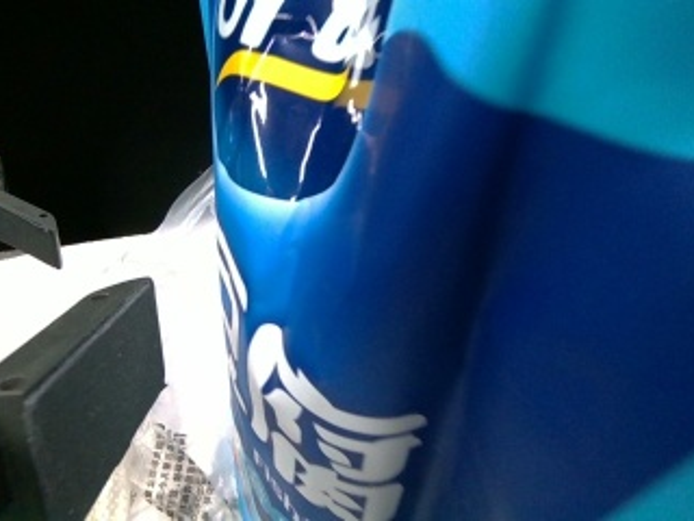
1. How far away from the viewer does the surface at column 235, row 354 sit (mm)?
82
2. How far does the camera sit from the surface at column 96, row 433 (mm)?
69
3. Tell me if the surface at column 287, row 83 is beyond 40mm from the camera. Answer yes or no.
Yes.
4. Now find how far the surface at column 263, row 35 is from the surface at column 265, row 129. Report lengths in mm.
18
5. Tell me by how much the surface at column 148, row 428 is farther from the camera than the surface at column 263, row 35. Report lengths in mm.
143
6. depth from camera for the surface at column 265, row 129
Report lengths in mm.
70
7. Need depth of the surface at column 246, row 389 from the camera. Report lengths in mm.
79
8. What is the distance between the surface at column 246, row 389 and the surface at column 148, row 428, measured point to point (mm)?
170
